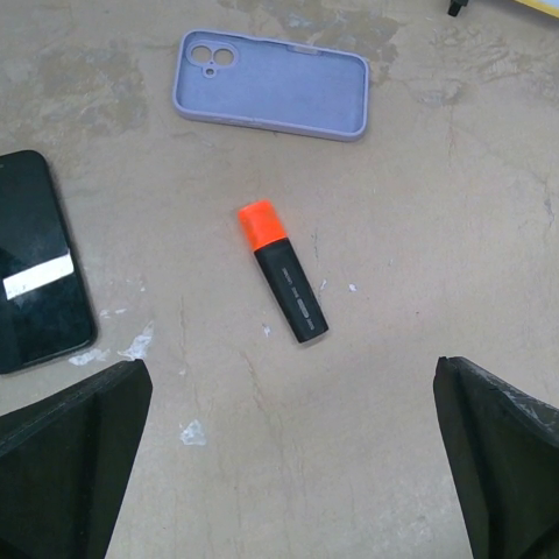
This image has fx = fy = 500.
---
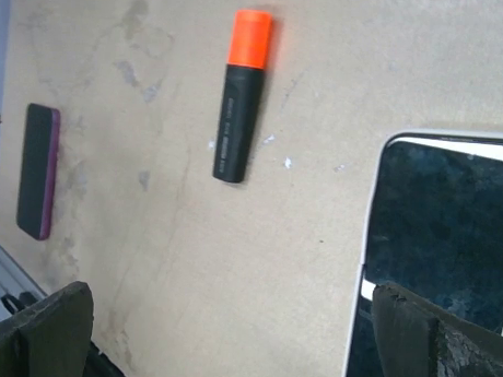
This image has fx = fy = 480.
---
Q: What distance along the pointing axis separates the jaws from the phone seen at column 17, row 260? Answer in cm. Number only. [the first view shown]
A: 15.4
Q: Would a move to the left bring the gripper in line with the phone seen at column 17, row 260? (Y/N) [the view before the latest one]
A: Y
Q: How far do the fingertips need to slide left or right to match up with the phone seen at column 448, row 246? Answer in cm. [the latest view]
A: right by 9.6
